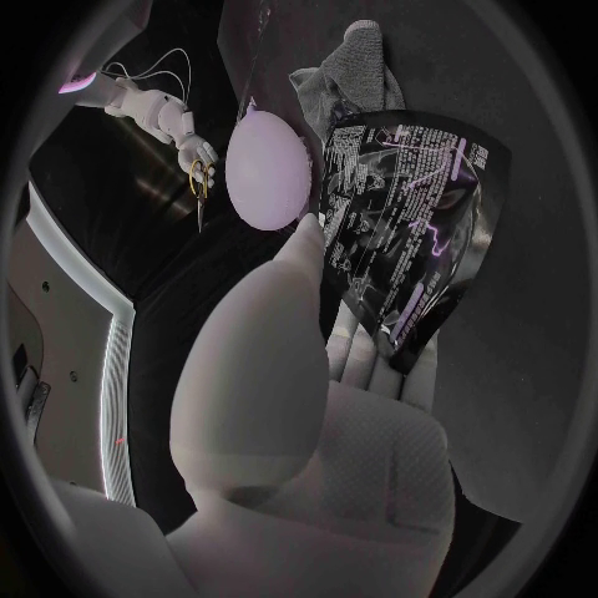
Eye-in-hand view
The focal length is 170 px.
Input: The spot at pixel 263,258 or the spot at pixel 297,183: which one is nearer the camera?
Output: The spot at pixel 297,183
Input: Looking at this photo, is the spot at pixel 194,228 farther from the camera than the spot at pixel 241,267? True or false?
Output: True
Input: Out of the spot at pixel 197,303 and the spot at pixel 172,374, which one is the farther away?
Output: The spot at pixel 197,303
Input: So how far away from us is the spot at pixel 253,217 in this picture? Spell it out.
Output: Twenty-eight centimetres
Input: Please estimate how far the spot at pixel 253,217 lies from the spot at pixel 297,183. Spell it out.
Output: Nine centimetres
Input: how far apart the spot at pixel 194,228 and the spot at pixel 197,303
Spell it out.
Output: Sixty centimetres
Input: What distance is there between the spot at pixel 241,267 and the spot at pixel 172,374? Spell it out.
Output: Sixty-nine centimetres
